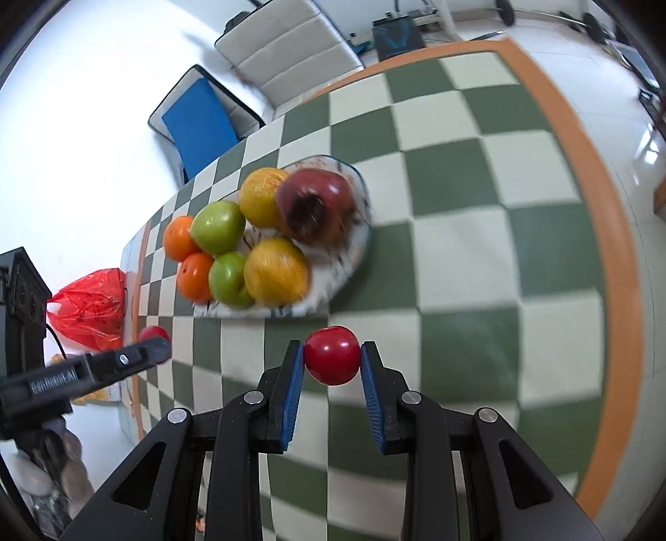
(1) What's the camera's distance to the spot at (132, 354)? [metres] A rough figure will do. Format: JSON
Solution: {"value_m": 0.14}
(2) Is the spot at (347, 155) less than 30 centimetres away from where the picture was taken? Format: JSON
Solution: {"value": true}
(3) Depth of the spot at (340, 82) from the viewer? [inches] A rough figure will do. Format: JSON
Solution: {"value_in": 11}
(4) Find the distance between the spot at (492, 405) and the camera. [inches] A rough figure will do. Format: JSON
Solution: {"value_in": 6}
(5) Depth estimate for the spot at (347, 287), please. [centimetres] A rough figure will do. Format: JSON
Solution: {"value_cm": 23}
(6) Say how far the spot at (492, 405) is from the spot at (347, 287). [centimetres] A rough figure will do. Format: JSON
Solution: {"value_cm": 16}
